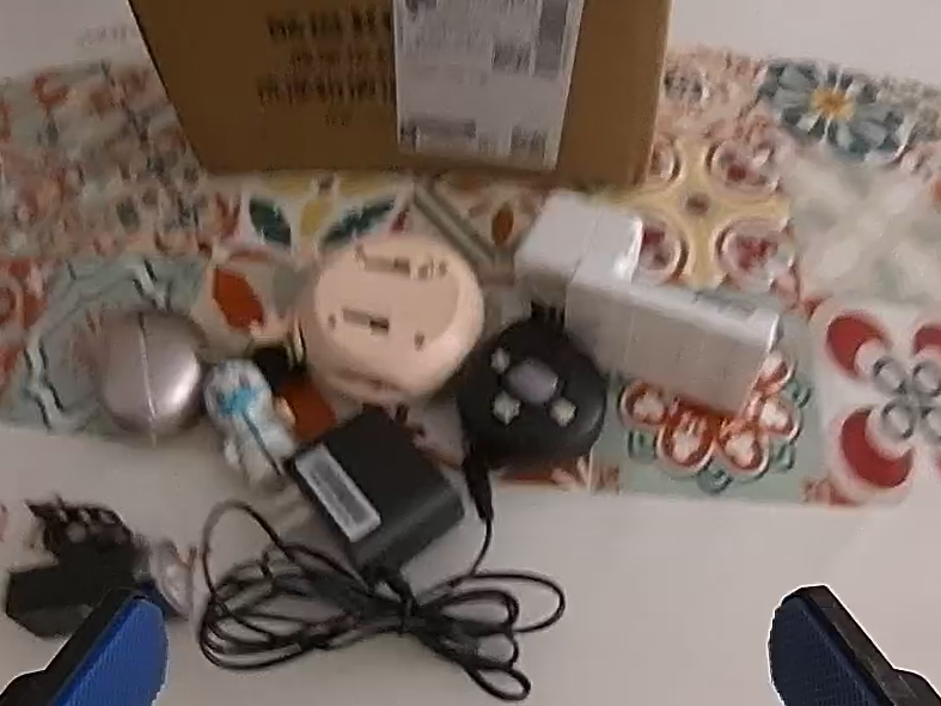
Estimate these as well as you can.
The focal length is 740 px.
> which one's actually smaller, the power adapter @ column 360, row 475 or the pink round gadget? Format: JSON
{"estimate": "power adapter"}
> Judging by the image, which way, down or up, should the pink round gadget go to reach the power adapter? Format: JSON
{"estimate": "down"}
